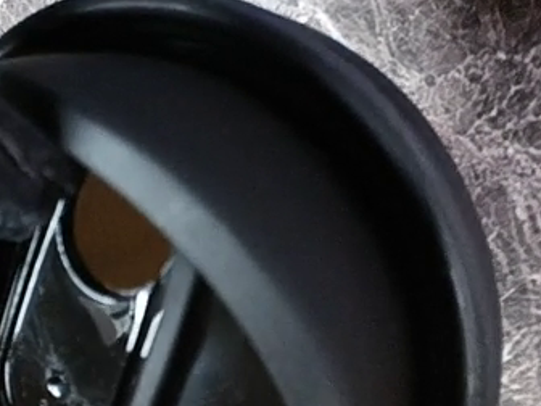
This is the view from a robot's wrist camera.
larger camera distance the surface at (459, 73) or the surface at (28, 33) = the surface at (459, 73)
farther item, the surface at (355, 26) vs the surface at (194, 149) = the surface at (355, 26)
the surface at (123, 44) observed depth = 2.3 inches
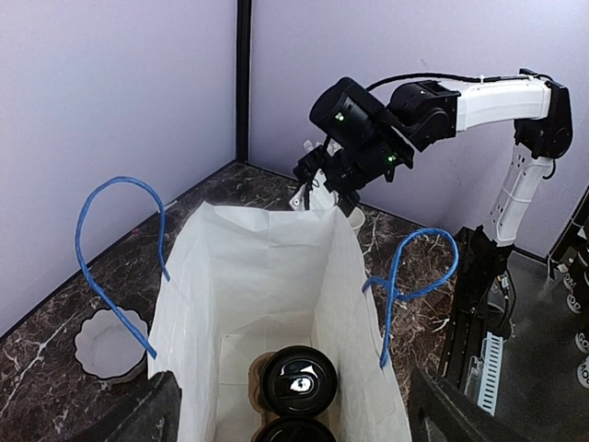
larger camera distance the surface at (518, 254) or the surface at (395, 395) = the surface at (518, 254)
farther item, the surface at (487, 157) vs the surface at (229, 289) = the surface at (487, 157)
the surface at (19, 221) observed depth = 17.3 inches
